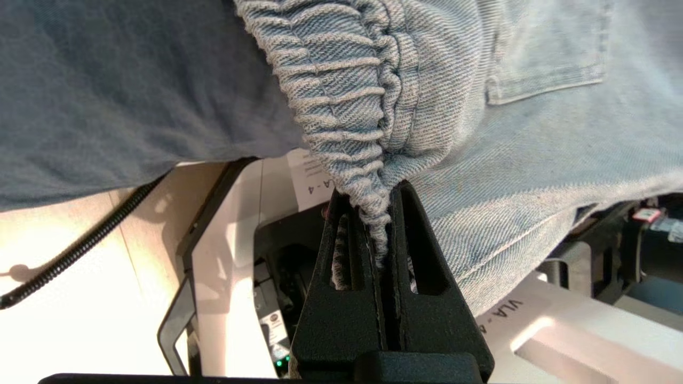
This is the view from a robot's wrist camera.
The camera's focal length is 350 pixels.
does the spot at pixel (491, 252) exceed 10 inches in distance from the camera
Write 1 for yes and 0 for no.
0

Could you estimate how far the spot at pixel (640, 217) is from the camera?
15.5 inches

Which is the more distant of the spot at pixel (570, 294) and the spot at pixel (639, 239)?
the spot at pixel (639, 239)

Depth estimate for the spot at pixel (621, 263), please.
16.2 inches

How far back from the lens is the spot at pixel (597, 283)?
15.6 inches

